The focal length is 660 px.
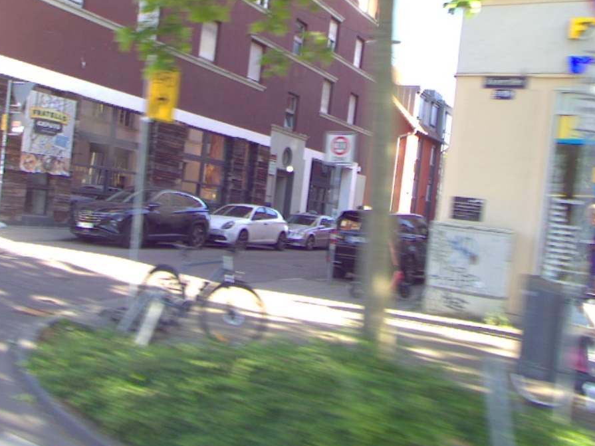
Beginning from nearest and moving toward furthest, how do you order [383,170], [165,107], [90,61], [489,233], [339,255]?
1. [383,170]
2. [165,107]
3. [489,233]
4. [339,255]
5. [90,61]

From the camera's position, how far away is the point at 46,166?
1830 centimetres

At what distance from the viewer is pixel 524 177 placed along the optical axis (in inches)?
409

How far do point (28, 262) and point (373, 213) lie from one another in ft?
29.1

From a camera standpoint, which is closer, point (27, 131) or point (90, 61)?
point (27, 131)

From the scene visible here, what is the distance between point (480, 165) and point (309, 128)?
74.3 ft

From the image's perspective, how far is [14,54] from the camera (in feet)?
55.6

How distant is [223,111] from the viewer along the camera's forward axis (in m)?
25.9

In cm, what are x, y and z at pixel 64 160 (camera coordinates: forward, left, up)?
(1887, 688, 178)

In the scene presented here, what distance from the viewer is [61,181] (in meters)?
18.9

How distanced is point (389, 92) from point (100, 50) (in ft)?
55.7

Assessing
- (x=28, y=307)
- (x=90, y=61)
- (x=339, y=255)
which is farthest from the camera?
(x=90, y=61)

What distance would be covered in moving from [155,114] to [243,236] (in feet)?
45.0

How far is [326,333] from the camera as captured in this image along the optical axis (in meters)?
8.32

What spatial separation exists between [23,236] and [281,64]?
11404mm

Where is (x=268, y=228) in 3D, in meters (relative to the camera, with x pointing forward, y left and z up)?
(22.17, 1.00, -0.16)

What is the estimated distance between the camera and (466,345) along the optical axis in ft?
27.9

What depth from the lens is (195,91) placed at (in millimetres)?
24202

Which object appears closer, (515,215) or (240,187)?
(515,215)

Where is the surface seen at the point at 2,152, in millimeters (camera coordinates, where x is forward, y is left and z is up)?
(16808, 7823, 1794)

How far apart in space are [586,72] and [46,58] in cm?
1647

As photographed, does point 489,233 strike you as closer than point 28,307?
No

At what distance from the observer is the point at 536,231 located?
10.3 m
